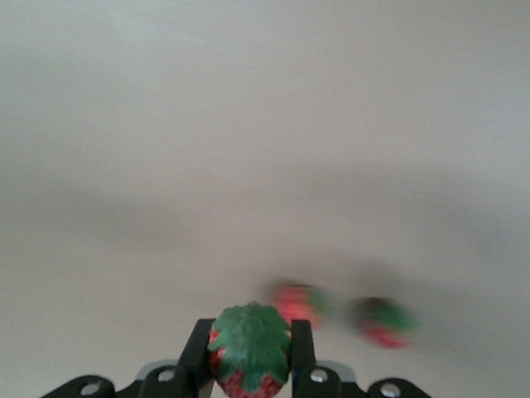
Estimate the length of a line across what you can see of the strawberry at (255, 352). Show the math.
True size ≈ 2.6 cm
Edges: (208, 350), (287, 355)
Size in pixels = √((287 − 208)² + (355 − 350)²) = 79 px
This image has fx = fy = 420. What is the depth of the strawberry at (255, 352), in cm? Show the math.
Depth = focal length × true size ÷ size in pixels = 420 × 2.6 ÷ 79 = 13.8 cm
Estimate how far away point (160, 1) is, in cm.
25.9
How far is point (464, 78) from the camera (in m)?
0.26
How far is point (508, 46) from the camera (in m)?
0.25
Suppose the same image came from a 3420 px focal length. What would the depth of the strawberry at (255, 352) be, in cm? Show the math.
Depth = focal length × true size ÷ size in pixels = 3420 × 2.6 ÷ 79 = 112.6 cm
